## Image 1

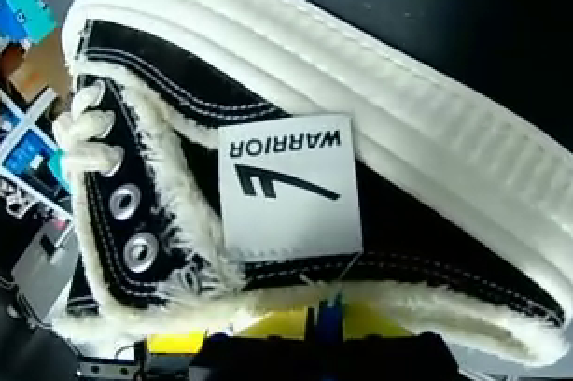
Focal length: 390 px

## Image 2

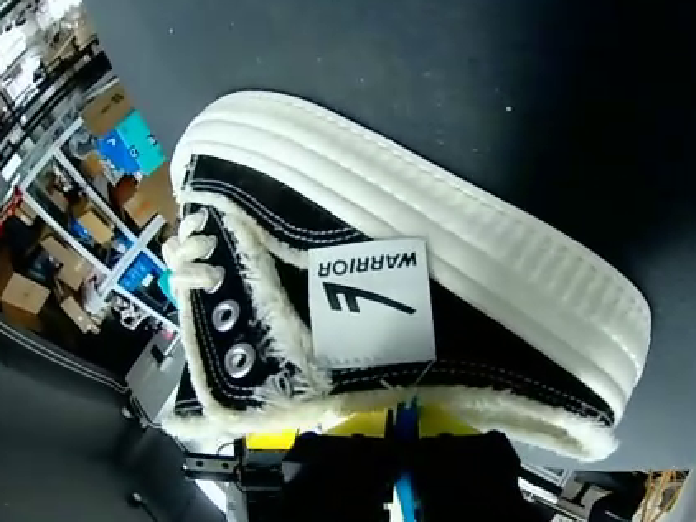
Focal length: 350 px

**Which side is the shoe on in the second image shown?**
Right

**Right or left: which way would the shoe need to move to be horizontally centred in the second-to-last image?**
Left

